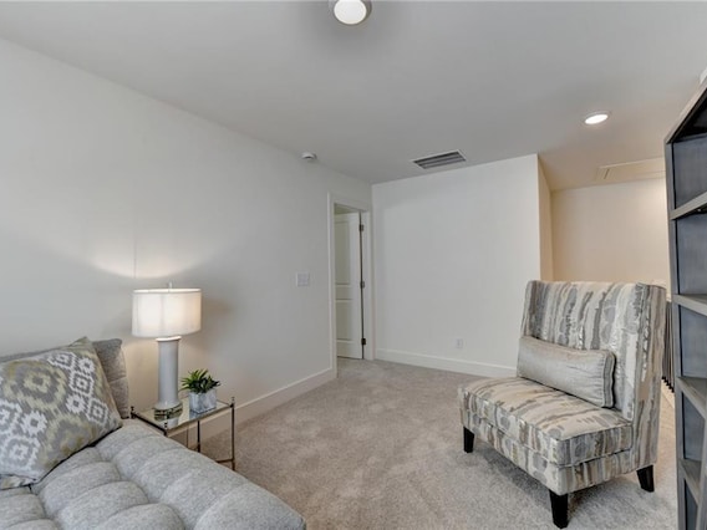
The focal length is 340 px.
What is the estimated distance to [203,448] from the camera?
227 centimetres

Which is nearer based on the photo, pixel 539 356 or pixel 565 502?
pixel 565 502

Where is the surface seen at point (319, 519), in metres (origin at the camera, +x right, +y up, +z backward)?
(-0.15, -1.18, -1.59)

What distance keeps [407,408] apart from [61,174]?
2.74m

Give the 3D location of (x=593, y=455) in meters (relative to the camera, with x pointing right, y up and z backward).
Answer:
(1.06, -0.85, -1.47)

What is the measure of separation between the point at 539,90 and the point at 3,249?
2.98 metres

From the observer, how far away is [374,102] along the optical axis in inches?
88.8

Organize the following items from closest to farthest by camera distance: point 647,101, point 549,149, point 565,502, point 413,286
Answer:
point 565,502 < point 647,101 < point 549,149 < point 413,286

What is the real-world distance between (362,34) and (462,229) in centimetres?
251

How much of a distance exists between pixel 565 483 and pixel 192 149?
285 centimetres

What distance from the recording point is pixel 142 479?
108cm

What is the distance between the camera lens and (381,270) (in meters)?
4.34

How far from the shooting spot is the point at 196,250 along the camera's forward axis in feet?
7.98

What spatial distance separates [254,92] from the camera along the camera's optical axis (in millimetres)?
2135

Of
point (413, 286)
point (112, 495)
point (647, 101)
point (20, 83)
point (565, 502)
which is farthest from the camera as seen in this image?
point (413, 286)

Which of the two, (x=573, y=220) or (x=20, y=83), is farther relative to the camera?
(x=573, y=220)

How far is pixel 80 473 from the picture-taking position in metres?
1.11

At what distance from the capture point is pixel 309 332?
11.0ft

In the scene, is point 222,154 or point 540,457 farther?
point 222,154

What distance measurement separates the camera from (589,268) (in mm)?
4624

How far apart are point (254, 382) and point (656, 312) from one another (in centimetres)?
266

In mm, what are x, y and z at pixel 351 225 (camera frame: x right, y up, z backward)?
(-15, 510, -4454)

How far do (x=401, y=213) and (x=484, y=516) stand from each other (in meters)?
3.17
